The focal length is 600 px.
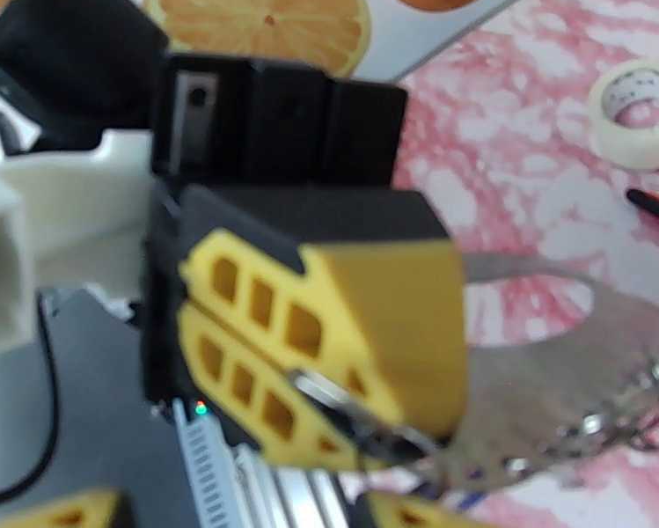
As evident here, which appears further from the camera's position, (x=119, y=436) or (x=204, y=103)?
(x=119, y=436)

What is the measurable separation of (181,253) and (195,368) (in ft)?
0.088

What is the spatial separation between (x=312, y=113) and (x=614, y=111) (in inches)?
18.91

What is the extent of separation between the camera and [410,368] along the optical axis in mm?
99

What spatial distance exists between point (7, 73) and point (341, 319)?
155mm

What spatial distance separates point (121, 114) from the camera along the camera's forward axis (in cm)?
19.6

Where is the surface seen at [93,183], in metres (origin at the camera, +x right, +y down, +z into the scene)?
(-0.062, -0.021, 0.146)

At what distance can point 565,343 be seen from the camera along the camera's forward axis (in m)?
0.141

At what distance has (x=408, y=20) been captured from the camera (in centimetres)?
76.1

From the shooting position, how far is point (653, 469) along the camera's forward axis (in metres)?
0.348

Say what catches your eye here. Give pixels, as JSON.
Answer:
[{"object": "keyring", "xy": [606, 356]}]

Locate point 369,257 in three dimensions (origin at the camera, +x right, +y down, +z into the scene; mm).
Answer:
(7, -1, 104)

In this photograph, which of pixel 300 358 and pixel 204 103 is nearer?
pixel 300 358

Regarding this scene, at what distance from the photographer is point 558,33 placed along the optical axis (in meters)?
0.628

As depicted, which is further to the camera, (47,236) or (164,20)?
(164,20)

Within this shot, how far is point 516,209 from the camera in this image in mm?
529

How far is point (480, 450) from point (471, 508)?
34.1 cm

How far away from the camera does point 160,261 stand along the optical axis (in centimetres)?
14.0
